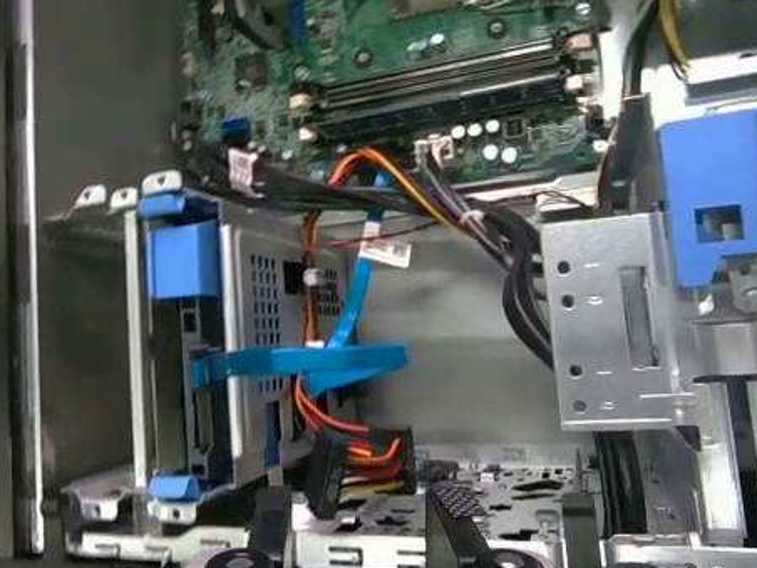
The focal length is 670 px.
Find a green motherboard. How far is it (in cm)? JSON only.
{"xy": [392, 0], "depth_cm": 37.9}
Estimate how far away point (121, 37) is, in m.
0.37
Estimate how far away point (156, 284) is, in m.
0.26
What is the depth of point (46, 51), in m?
0.29
